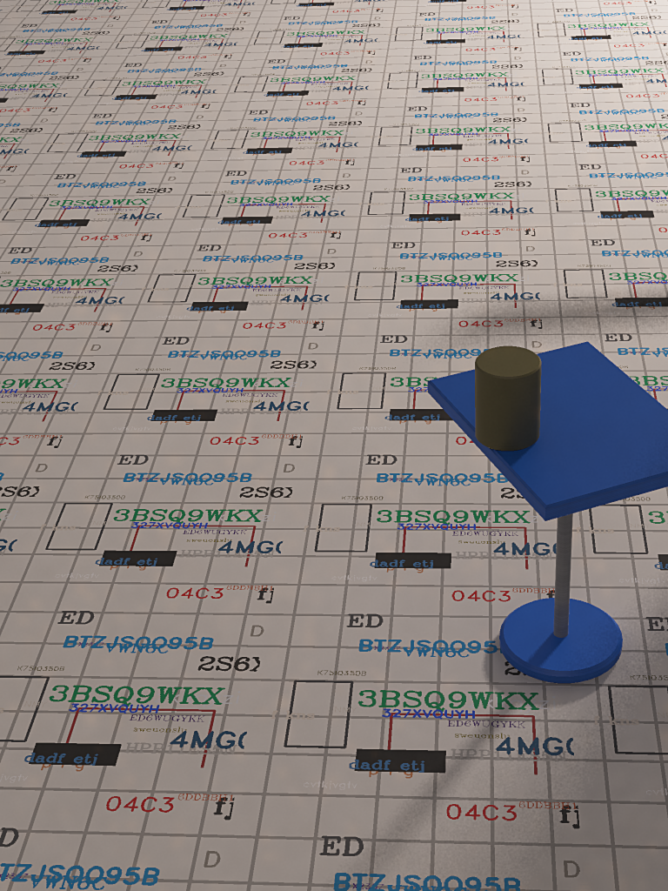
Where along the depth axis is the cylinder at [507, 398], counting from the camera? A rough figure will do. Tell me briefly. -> Estimated at 0.63 metres.
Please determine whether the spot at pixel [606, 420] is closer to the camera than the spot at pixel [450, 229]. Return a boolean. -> True
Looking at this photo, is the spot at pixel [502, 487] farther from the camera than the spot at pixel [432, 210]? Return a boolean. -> False
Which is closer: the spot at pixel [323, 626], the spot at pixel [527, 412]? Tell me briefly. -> The nearer one is the spot at pixel [527, 412].
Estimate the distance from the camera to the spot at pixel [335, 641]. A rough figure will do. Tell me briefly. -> 0.75 metres, roughly.
